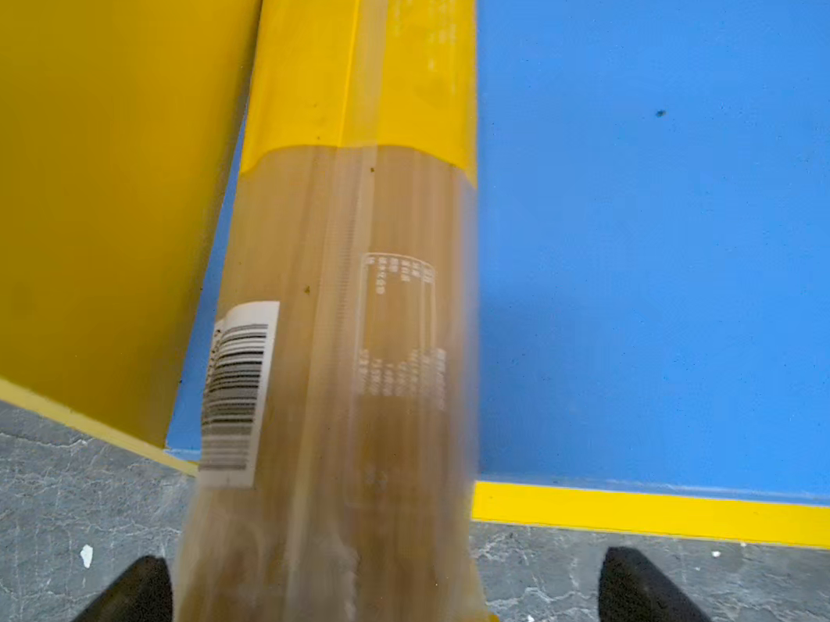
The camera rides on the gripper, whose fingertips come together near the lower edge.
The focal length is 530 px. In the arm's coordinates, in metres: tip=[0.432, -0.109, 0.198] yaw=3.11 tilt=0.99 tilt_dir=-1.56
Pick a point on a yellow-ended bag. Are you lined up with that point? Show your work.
Yellow-ended bag: at (343, 374)
Going straight down, the gripper lands at: (385, 595)
Gap right in the picture ≈ -0.009 m
Gap up in the picture ≈ 0.042 m
Picture right, in the arm's axes = (cos(yaw), sin(yaw)) = (cos(3.11), sin(3.11)) = (-1.000, 0.032)
Picture up, in the arm's axes = (-sin(yaw), cos(yaw)) = (-0.032, -1.000)
Move = gap right * picture right + gap up * picture up = -0.009 * (-1.000, 0.032) + 0.042 * (-0.032, -1.000) = (0.008, -0.042) m
Target = tip + move = (0.432, -0.109) + (0.008, -0.042) = (0.440, -0.151) m
Distance to move = sqrt(0.008^2 + (-0.042)^2) = 0.043 m
Lined up (within 0.02 m)? 0.043 >= 0.02, so no
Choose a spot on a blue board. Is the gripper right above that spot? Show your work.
Blue board: at (775, 212)
Going straight down, the gripper lands at: (385, 595)
Gap right in the picture ≈ 0.125 m
Gap up in the picture ≈ 0.100 m
Picture right, in the arm's axes = (cos(yaw), sin(yaw)) = (cos(3.11), sin(3.11)) = (-1.000, 0.032)
Picture up, in the arm's axes = (-sin(yaw), cos(yaw)) = (-0.032, -1.000)
Move = gap right * picture right + gap up * picture up = 0.125 * (-1.000, 0.032) + 0.100 * (-0.032, -1.000) = (-0.128, -0.096) m
Target = tip + move = (0.432, -0.109) + (-0.128, -0.096) = (0.304, -0.205) m
Distance to move = sqrt((-0.128)^2 + (-0.096)^2) = 0.160 m
Lined up (within 0.02 m)? 0.160 >= 0.02, so no
